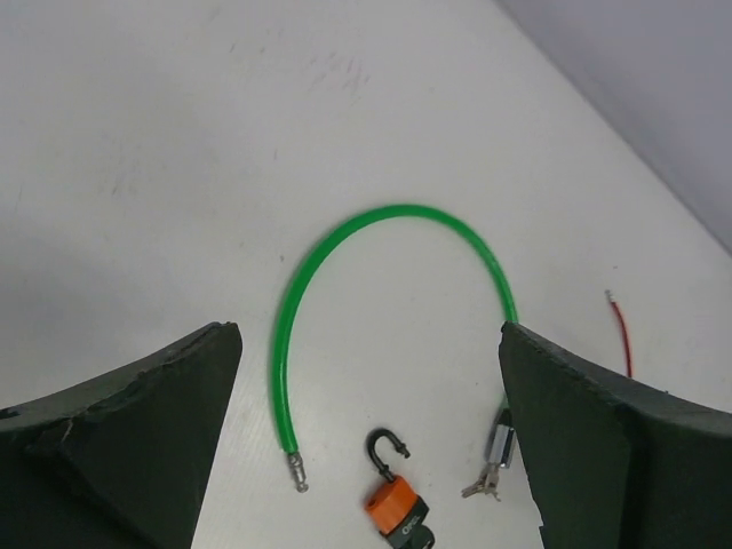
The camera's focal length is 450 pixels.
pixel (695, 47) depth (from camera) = 537 mm.
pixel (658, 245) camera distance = 668 mm.
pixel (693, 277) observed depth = 708 mm.
